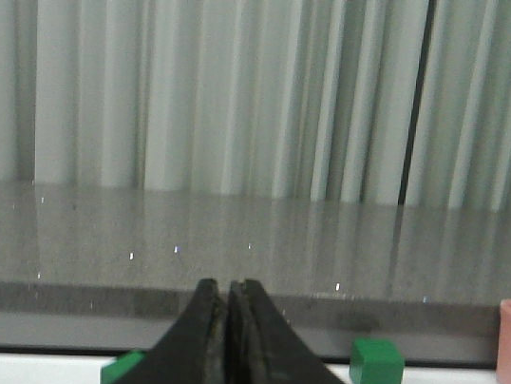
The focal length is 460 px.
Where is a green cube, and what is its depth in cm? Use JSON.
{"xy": [376, 360], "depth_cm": 54.2}
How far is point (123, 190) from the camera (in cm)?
117.1
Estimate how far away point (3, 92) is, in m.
1.132
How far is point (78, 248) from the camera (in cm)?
70.9
